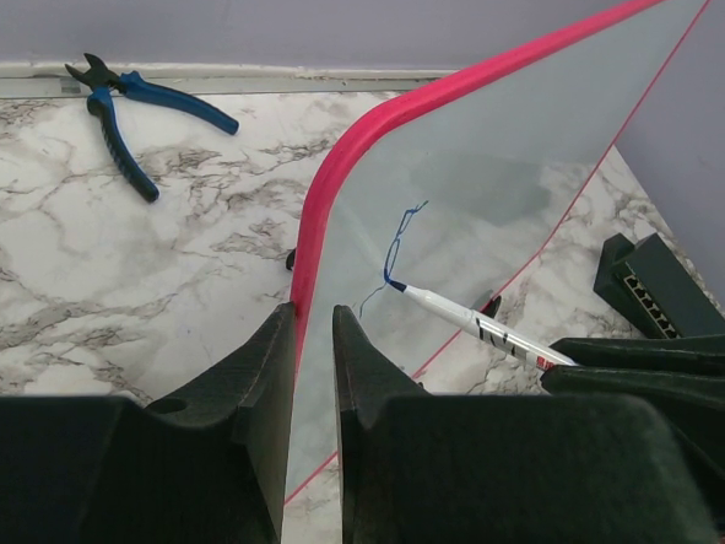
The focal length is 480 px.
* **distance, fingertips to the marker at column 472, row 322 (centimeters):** 8
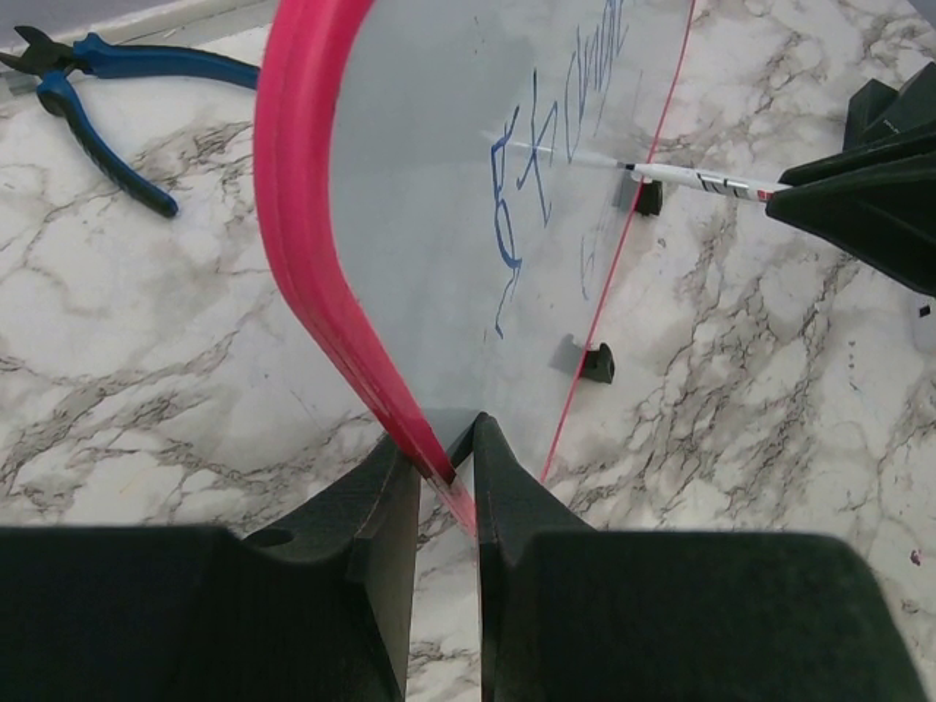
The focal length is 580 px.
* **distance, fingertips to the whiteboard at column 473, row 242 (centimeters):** 5
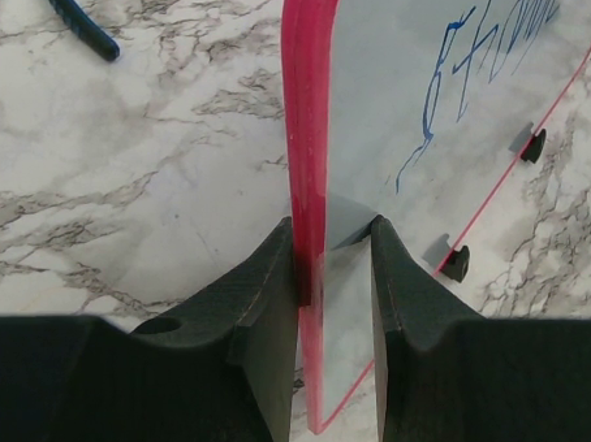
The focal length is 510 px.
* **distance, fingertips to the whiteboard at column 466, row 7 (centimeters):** 7
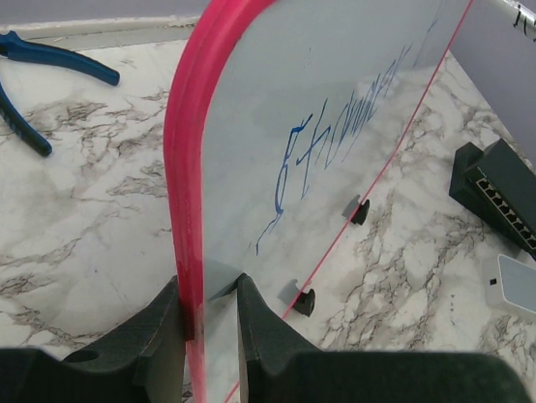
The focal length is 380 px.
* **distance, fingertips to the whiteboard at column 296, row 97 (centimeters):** 8
